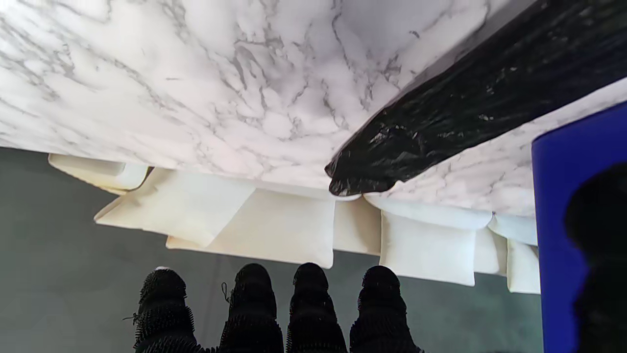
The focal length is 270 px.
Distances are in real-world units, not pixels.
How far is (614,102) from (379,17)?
0.627 ft

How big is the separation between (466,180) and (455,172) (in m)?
0.040

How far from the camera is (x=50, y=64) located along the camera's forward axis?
0.633ft

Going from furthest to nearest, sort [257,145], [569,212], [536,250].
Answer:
1. [536,250]
2. [257,145]
3. [569,212]

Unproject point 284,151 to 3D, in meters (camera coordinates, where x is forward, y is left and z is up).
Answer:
(0.314, 0.026, 0.033)

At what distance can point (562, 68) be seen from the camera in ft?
0.492

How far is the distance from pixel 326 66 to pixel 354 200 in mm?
485

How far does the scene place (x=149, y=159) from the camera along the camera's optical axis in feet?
1.234

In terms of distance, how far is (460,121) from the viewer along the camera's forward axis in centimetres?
20.3

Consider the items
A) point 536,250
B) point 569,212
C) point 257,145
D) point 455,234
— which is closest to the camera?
point 569,212

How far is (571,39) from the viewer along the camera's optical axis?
0.132 m

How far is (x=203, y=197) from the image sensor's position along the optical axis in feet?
1.694

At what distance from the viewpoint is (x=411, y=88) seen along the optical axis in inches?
7.55

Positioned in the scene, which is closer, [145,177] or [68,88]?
[68,88]

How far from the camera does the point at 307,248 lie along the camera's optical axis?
1.815ft

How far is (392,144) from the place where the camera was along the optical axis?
0.800ft

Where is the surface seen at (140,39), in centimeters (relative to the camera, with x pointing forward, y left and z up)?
(16.6, 10.4, 8.7)

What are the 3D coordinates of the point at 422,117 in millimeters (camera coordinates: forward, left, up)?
(205, -88, 48)

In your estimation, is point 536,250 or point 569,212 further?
point 536,250

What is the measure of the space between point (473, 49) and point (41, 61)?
0.951 ft

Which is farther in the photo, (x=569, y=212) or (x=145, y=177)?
(x=145, y=177)

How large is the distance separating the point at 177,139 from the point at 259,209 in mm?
276
